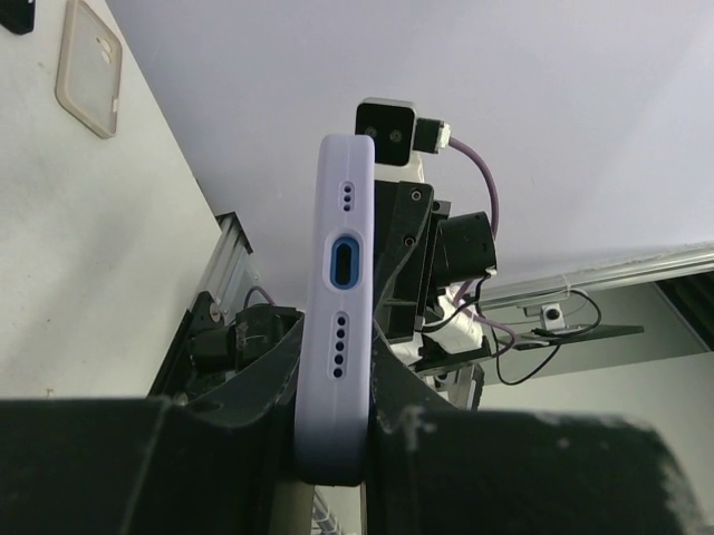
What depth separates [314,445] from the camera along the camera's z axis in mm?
77

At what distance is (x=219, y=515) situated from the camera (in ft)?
0.16

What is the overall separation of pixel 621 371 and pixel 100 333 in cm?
273.4

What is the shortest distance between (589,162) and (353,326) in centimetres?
81.8

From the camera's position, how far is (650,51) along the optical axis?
660mm

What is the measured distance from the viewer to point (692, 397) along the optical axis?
2.27 meters

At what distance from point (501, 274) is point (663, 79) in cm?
42.1

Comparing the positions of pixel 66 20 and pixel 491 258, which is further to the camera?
pixel 66 20

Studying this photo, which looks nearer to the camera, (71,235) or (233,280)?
(71,235)

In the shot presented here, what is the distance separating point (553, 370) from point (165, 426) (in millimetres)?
2836

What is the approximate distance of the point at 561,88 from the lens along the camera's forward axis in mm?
690

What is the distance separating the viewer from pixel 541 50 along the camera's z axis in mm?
657

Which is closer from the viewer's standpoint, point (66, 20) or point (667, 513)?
point (667, 513)

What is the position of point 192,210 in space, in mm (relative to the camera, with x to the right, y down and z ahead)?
(-251, -97, 676)

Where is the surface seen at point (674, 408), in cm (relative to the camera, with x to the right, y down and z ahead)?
(165.0, 70.1, 223.6)

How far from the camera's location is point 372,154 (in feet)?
0.35

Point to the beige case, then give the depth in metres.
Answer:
(89,67), 0.490 metres

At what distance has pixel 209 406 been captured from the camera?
0.236ft
